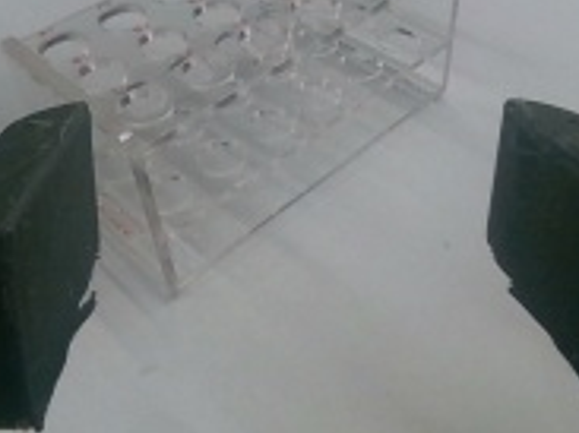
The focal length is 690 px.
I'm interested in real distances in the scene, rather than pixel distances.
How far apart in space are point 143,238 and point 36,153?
154 mm

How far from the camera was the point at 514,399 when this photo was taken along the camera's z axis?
213mm

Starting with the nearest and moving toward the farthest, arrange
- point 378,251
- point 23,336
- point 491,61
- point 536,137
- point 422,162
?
point 23,336
point 536,137
point 378,251
point 422,162
point 491,61

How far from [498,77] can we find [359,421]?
0.178 m

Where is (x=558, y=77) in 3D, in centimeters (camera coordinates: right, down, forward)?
(12.0, -6.3, 31.3)

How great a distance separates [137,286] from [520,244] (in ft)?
0.558

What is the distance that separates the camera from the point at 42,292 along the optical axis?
7.9cm

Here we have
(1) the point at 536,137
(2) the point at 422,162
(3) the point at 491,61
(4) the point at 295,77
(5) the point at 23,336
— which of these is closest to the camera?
(5) the point at 23,336

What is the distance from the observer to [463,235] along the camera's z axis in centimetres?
25.5

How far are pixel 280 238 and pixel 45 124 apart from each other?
16.9 cm

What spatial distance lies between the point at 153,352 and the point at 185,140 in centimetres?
7.1

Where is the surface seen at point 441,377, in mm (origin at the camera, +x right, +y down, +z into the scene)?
(46, 49, 219)

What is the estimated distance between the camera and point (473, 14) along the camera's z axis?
349mm

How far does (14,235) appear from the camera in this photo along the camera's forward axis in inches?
2.75

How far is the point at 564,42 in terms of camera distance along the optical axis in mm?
329

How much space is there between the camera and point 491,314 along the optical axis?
23.3 centimetres

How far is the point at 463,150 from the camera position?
0.933 feet

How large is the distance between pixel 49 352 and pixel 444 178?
215 millimetres

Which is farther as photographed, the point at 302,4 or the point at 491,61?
the point at 491,61

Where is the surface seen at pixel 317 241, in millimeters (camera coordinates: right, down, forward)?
(10, 9, 256)

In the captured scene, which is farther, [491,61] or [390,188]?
[491,61]

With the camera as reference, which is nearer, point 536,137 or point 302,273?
point 536,137

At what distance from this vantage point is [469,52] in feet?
1.076
